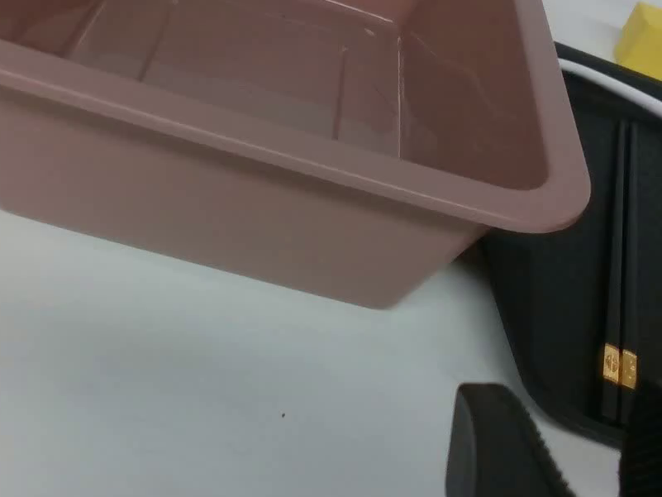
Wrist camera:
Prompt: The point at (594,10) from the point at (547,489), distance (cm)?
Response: 58.7

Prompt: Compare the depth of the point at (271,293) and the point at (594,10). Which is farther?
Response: point at (594,10)

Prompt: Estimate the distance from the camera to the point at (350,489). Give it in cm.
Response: 24.5

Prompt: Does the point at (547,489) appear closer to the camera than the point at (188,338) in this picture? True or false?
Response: true

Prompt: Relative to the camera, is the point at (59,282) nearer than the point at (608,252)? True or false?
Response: true

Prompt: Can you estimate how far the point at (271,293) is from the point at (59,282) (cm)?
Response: 8.0

